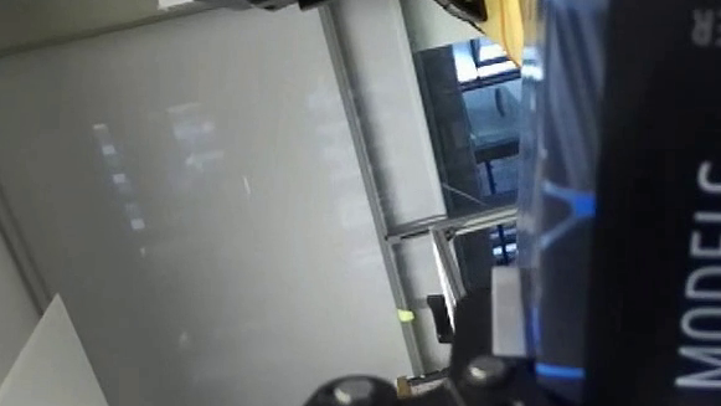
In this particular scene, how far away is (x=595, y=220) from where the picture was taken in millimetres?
106

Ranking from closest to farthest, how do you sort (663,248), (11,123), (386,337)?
(663,248), (11,123), (386,337)

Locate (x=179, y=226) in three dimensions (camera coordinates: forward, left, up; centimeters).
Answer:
(426.3, 85.3, -11.6)

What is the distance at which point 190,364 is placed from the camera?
450.8cm

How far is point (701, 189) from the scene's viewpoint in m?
0.101

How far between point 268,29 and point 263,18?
0.054 meters

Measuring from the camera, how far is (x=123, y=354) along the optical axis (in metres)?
4.451

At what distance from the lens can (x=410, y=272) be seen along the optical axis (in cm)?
446.1

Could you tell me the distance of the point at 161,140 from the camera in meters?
4.123

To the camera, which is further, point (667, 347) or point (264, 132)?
point (264, 132)

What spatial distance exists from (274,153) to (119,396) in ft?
4.945

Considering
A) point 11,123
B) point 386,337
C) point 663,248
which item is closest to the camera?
point 663,248

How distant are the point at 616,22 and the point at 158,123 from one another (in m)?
4.121

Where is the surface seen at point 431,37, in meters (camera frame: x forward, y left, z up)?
(4.189, -0.356, 0.813)

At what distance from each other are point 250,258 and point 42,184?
3.237 ft

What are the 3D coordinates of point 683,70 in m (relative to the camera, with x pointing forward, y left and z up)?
(0.097, -0.038, 0.016)

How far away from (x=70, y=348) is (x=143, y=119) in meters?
1.062

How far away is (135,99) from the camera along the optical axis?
4055mm

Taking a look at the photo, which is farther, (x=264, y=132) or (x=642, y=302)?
(x=264, y=132)

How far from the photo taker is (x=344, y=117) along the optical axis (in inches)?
163.40

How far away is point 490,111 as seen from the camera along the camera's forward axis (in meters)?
4.346

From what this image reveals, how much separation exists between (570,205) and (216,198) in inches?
164.69

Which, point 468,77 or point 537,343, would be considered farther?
point 468,77
